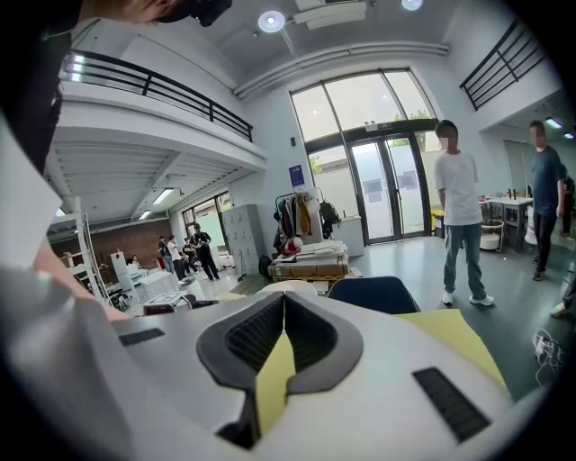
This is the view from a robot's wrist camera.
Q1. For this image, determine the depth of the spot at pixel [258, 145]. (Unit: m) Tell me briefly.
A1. 3.23m from the camera.

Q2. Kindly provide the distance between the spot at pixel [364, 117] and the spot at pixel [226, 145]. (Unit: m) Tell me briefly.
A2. Best guess: 3.16m.

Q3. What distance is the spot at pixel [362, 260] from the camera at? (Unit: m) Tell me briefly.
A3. The spot at pixel [362, 260] sits about 2.30m away.

